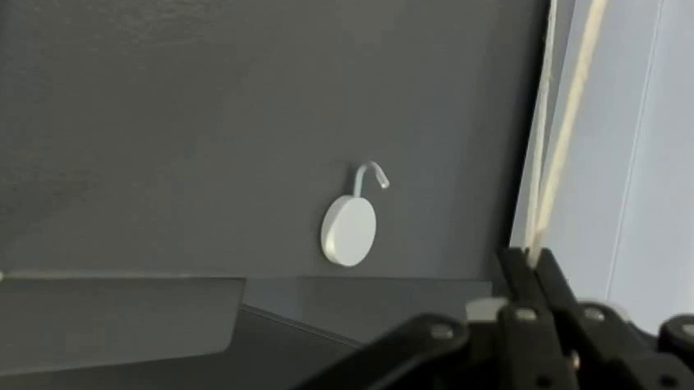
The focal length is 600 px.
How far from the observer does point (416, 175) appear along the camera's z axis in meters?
0.339

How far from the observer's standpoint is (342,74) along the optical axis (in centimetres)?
27.6

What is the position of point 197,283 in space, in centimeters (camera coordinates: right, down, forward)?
(-5.8, 3.5, 24.2)

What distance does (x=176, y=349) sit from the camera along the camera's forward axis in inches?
9.44

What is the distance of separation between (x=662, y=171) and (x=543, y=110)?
3.65 inches

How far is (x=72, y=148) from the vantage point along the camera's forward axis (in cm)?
18.9

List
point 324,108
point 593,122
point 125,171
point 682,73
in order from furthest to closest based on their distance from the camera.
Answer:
point 593,122
point 682,73
point 324,108
point 125,171

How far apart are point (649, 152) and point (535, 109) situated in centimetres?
10.3

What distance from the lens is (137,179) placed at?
20.7 centimetres

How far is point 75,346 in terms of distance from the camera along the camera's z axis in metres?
0.208

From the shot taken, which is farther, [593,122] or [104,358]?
[593,122]

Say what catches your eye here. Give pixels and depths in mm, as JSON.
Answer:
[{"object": "round white hook", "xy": [349, 231], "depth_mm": 289}]

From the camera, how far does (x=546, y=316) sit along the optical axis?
0.122 m

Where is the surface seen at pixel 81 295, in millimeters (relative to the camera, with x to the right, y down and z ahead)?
(-86, 33, 206)

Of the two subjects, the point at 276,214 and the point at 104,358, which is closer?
the point at 104,358

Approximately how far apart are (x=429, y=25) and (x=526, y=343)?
247mm

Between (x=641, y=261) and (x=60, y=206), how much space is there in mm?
318

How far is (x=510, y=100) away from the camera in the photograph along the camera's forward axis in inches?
16.43
